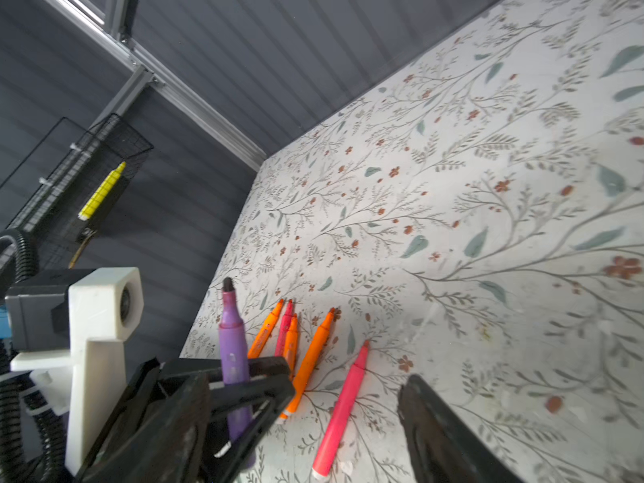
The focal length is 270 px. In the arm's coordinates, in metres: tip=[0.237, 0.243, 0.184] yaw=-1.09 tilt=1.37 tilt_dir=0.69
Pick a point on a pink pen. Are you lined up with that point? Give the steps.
Pink pen: pixel (337, 425)
Spot straight below the gripper: (486, 459)
Offset right in the picture ≈ -0.115 m
Offset up in the picture ≈ 0.036 m
Picture right, in the arm's axes = (cos(yaw), sin(yaw)) = (cos(-1.09), sin(-1.09)) = (0.462, -0.887)
Picture up, in the arm's axes = (-sin(yaw), cos(yaw)) = (0.887, 0.462)
Move = offset right × picture right + offset up × picture up = -0.115 × (0.462, -0.887) + 0.036 × (0.887, 0.462) = (-0.021, 0.119) m
New position = tip + move = (0.237, 0.243) + (-0.021, 0.119) = (0.216, 0.362) m
Distance to move = √((-0.021)² + 0.119²) = 0.121 m
Lined up (within 0.02 m)? 0.121 ≥ 0.02, so no
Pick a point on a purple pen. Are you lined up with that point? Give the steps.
Purple pen: pixel (232, 341)
Spot straight below the gripper: (486, 459)
Offset right in the picture ≈ -0.060 m
Offset up in the picture ≈ 0.039 m
Picture right, in the arm's axes = (cos(yaw), sin(yaw)) = (cos(-1.09), sin(-1.09)) = (0.462, -0.887)
Picture up, in the arm's axes = (-sin(yaw), cos(yaw)) = (0.887, 0.462)
Move = offset right × picture right + offset up × picture up = -0.060 × (0.462, -0.887) + 0.039 × (0.887, 0.462) = (0.007, 0.071) m
New position = tip + move = (0.237, 0.243) + (0.007, 0.071) = (0.244, 0.314) m
Distance to move = √(0.007² + 0.071²) = 0.071 m
Lined up (within 0.02 m)? 0.071 ≥ 0.02, so no
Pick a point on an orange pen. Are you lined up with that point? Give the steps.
Orange pen: pixel (321, 334)
Spot straight below the gripper: (486, 459)
Offset right in the picture ≈ -0.126 m
Offset up in the picture ≈ 0.124 m
Picture right, in the arm's axes = (cos(yaw), sin(yaw)) = (cos(-1.09), sin(-1.09)) = (0.462, -0.887)
Picture up, in the arm's axes = (-sin(yaw), cos(yaw)) = (0.887, 0.462)
Move = offset right × picture right + offset up × picture up = -0.126 × (0.462, -0.887) + 0.124 × (0.887, 0.462) = (0.052, 0.169) m
New position = tip + move = (0.237, 0.243) + (0.052, 0.169) = (0.289, 0.412) m
Distance to move = √(0.052² + 0.169²) = 0.177 m
Lined up (within 0.02 m)? 0.177 ≥ 0.02, so no
